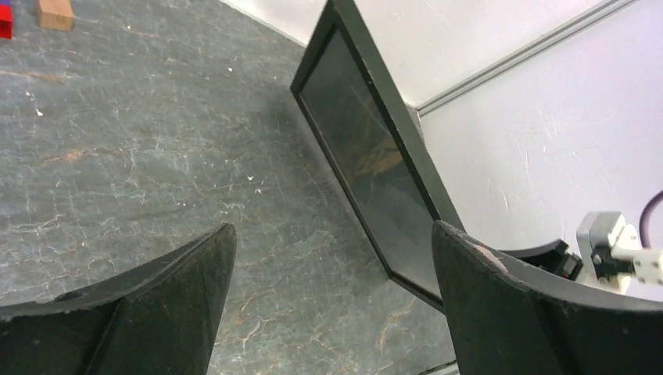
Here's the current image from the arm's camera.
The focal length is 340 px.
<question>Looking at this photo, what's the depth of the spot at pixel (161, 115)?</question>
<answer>47.5 cm</answer>
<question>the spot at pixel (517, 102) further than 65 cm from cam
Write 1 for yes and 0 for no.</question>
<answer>1</answer>
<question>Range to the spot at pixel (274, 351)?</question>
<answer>47.6 cm</answer>
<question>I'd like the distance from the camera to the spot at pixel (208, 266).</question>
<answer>11.6 cm</answer>
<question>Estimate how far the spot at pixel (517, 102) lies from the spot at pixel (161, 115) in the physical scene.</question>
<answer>84.7 cm</answer>
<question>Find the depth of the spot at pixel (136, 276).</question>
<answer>8.9 cm</answer>
